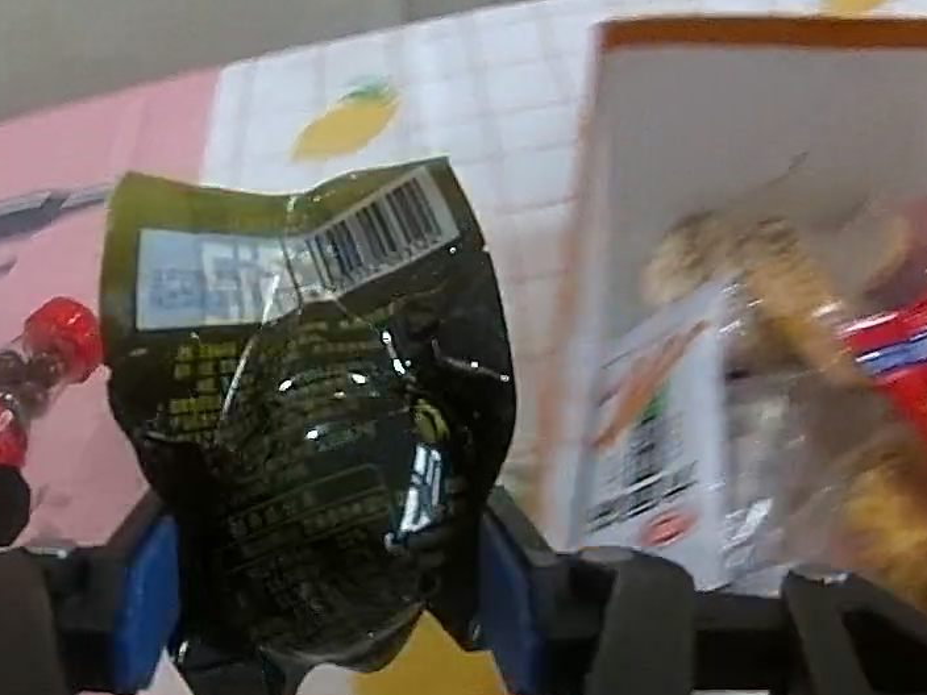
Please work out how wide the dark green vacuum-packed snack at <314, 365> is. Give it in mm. Maybe 50 millimetres.
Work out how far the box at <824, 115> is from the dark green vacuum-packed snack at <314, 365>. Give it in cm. approx 33.9 centimetres
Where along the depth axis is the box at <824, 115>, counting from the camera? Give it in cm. The camera is 38.2 centimetres from the box at <824, 115>.
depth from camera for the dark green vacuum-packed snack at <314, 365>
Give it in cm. Estimated at 13.0 centimetres.
